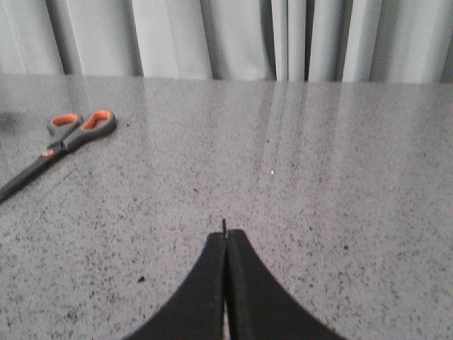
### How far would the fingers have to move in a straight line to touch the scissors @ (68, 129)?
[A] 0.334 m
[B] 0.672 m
A

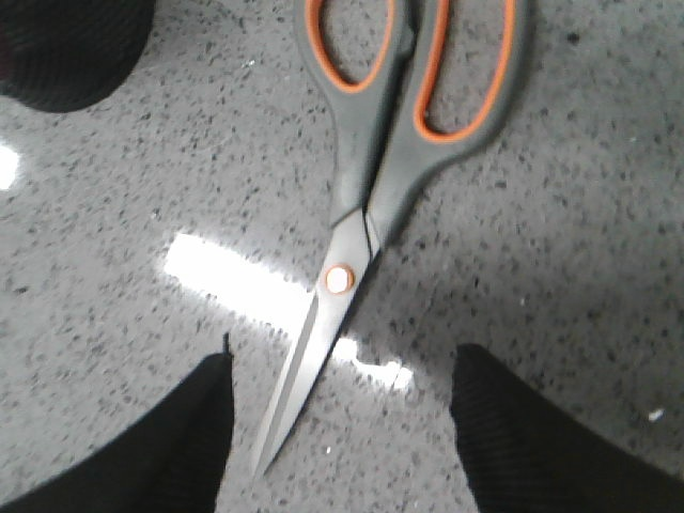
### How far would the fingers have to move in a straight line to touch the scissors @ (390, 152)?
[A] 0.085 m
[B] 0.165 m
A

